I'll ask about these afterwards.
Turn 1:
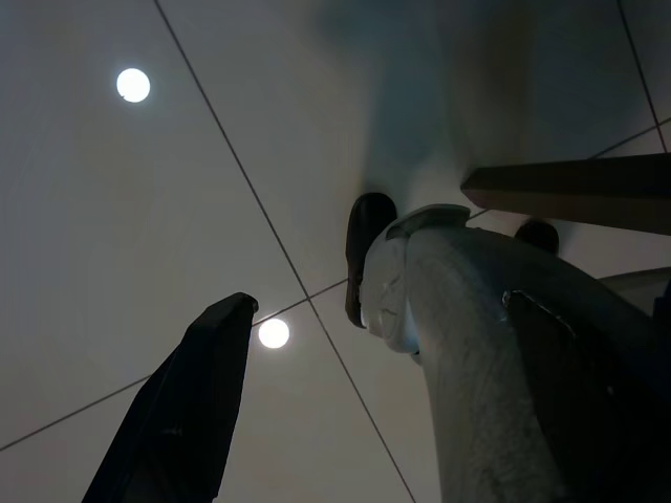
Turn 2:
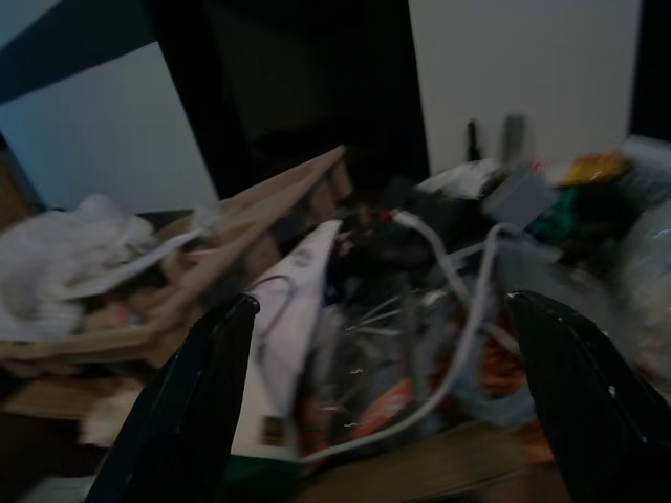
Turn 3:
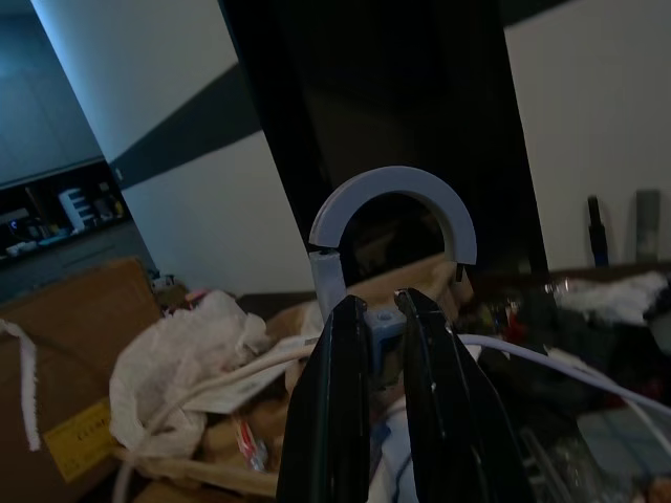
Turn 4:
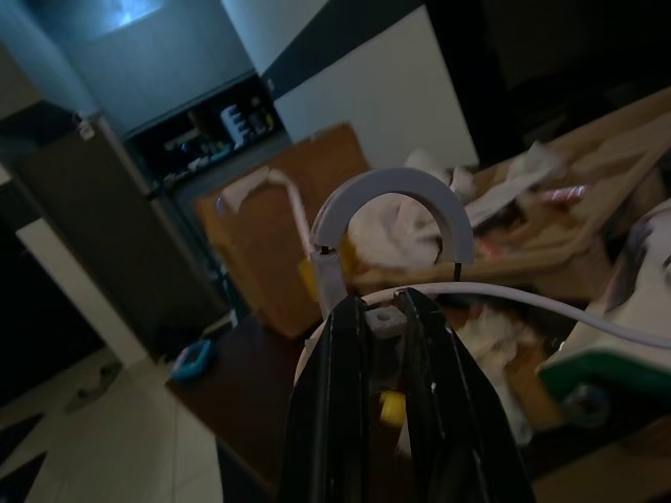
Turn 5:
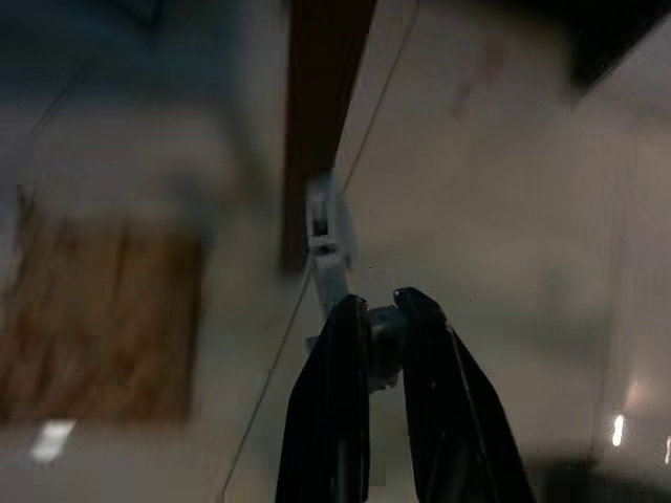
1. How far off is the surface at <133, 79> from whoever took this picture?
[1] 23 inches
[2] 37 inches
2
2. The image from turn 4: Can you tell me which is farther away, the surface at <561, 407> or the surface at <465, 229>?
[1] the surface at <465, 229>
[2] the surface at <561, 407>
2
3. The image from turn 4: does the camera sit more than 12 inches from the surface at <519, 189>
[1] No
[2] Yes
2
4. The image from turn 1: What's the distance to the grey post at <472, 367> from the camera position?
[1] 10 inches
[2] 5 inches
2
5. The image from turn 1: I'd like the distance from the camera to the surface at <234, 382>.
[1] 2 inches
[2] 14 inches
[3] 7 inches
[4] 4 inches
4
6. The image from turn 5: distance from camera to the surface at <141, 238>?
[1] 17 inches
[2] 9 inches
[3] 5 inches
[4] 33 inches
4
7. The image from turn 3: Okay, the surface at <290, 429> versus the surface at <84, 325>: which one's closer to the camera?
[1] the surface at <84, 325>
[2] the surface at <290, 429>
2
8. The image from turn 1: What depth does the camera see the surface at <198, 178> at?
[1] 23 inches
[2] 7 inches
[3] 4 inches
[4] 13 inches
1
